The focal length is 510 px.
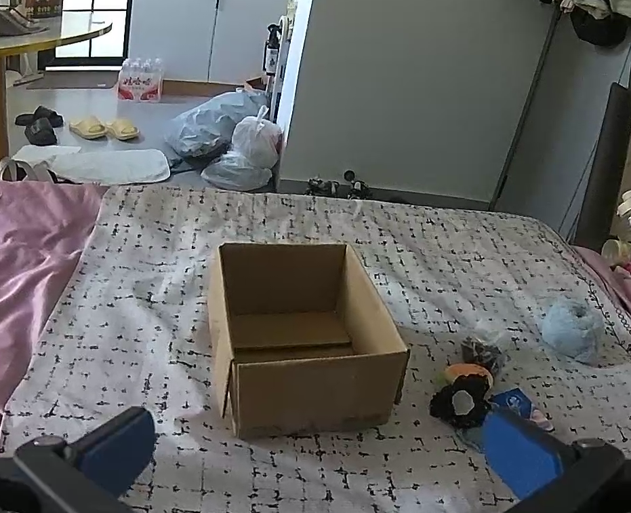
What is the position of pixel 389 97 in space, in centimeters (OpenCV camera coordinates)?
(27.3, -59.6, 181.6)

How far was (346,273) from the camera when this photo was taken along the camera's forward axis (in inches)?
23.84

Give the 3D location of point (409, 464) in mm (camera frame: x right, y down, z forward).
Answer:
(93, 204, 463)

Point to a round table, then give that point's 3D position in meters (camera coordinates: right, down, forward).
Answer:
(36,41), at (-0.511, -0.403, 0.768)

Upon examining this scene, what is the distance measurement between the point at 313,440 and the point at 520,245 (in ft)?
2.035

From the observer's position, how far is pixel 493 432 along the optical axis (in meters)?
0.121

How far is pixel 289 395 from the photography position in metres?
0.432

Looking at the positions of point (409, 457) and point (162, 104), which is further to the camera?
point (162, 104)

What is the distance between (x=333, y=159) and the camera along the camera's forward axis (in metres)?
1.933

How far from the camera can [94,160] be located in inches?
76.19

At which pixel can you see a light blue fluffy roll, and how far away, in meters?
(572, 327), 0.646 meters

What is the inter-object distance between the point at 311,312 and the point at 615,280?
25.51 inches

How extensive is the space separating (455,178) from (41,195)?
167.3 cm

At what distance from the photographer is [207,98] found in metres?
2.761

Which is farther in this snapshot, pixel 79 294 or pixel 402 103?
pixel 402 103

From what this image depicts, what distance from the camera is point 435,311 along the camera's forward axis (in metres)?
0.698

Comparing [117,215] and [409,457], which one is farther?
[117,215]

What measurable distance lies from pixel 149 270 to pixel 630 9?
1518mm

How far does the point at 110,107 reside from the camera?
2.491m
